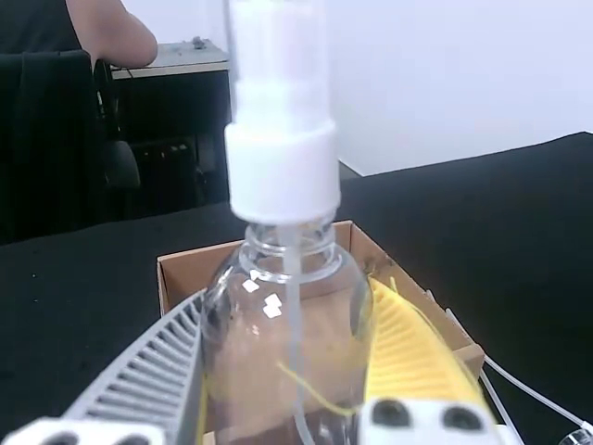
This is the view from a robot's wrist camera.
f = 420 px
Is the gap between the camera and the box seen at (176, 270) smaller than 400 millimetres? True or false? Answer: True.
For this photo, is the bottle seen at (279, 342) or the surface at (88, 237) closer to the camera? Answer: The bottle seen at (279, 342).
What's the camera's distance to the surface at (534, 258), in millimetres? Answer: ~400 millimetres.
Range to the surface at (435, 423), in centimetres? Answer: ~7.3 centimetres.
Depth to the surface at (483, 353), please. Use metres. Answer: ~0.227 metres.
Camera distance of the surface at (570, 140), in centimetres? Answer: ~68.4 centimetres.
